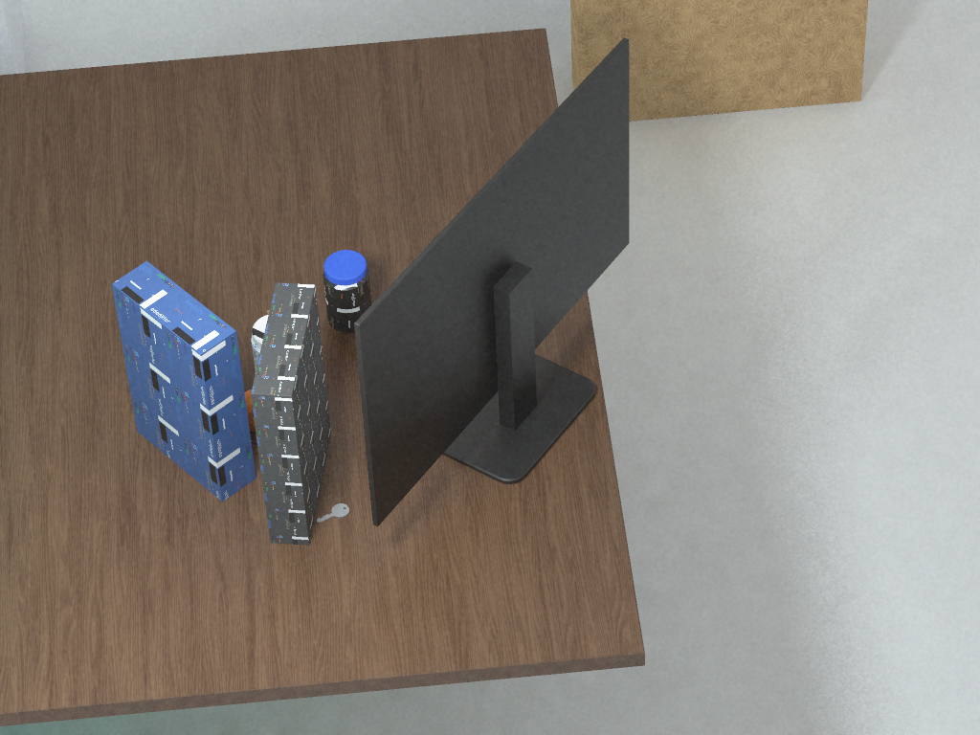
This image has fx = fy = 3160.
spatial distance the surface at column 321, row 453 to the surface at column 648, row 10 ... 160 centimeters
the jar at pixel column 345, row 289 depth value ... 442 centimeters
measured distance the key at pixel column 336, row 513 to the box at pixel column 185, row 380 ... 28 centimeters
